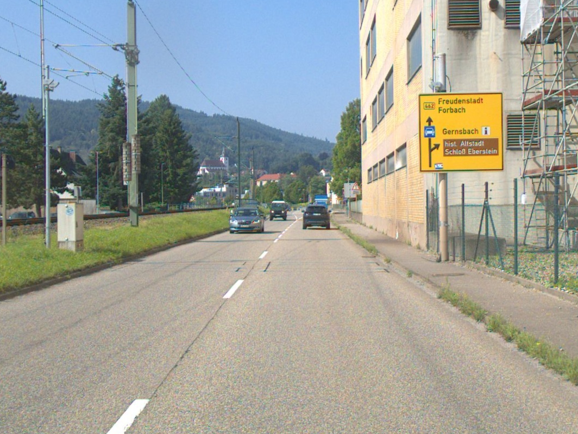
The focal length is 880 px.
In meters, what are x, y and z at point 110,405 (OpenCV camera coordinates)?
(-1.43, 1.44, 7.10)

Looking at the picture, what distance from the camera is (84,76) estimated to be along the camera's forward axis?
3848cm

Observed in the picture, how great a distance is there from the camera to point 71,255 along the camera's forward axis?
2246cm

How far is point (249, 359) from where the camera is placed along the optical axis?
362 inches

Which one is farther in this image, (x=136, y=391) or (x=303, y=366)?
(x=303, y=366)

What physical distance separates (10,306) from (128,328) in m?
3.70

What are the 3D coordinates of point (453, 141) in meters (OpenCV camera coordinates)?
(4.33, -1.91, 22.98)

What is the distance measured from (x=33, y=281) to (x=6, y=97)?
190ft

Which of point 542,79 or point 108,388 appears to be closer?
point 108,388

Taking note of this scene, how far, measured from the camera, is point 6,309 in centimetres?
1382

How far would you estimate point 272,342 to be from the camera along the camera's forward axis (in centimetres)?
1042

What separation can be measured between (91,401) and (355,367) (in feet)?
8.80

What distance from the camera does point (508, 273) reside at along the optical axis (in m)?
17.5

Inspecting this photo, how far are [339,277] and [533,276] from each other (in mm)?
4907

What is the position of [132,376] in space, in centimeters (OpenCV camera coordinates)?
(-148, 144, 837)

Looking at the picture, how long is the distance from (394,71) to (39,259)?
22.1m

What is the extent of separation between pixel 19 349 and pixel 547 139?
71.2 ft

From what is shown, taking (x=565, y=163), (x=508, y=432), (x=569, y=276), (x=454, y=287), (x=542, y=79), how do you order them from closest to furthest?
1. (x=508, y=432)
2. (x=569, y=276)
3. (x=454, y=287)
4. (x=542, y=79)
5. (x=565, y=163)

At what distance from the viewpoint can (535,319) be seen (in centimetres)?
1145

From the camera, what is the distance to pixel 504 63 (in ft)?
92.2

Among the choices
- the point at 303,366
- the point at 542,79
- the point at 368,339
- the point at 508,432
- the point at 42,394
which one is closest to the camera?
the point at 508,432

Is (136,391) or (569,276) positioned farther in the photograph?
(569,276)

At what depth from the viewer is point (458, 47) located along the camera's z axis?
28145 millimetres
